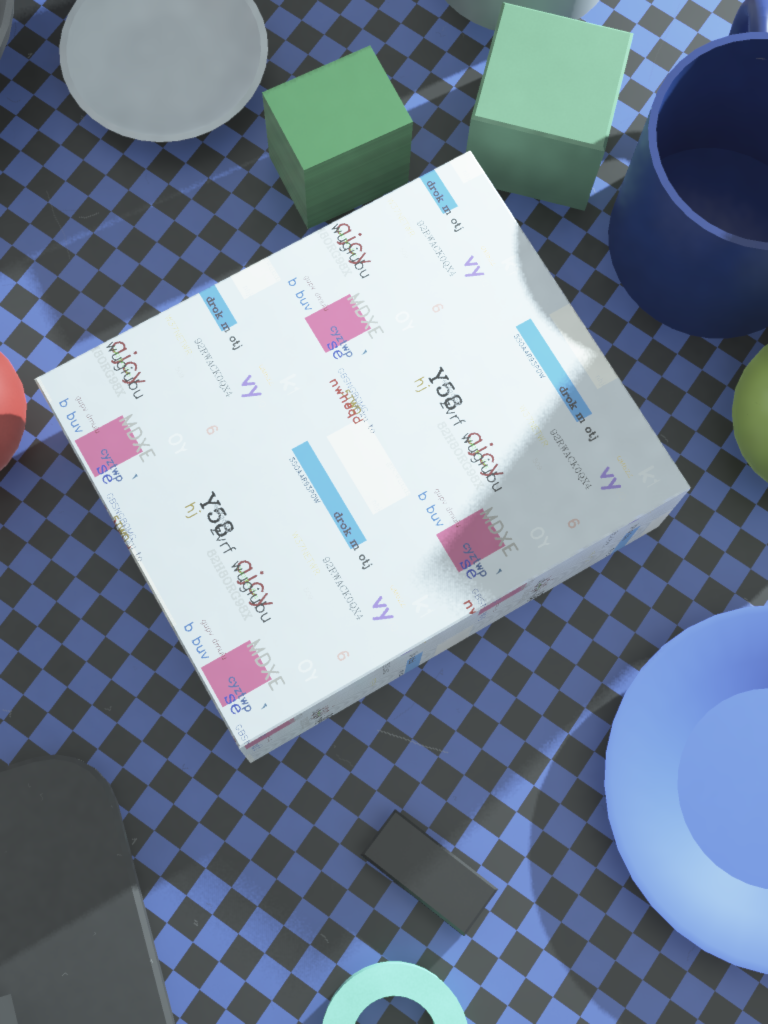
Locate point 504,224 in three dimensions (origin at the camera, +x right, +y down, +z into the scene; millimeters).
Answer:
(47, -112, 571)

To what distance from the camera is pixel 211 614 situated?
0.530 meters

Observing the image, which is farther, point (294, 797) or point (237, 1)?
point (237, 1)

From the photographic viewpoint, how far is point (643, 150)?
0.561 m

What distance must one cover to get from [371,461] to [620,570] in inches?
4.85

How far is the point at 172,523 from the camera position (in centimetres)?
53.9

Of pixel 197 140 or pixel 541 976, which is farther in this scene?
pixel 197 140

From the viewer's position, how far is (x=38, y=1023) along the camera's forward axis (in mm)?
543

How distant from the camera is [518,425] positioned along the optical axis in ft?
1.807

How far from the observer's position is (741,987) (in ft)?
1.841

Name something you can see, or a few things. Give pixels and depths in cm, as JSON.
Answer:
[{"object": "box", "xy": [361, 452], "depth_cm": 54.7}, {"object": "bowl", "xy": [163, 63], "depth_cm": 65.0}]

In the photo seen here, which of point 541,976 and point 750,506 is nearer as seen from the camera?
point 541,976

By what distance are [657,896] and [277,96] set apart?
34.7 cm

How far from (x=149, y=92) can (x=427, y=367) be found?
19.9 cm

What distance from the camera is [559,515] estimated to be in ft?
1.780

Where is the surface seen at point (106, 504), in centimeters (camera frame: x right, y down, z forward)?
(-10.2, -0.3, 54.0)

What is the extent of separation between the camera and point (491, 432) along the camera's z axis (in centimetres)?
55.0

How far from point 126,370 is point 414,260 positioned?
118mm
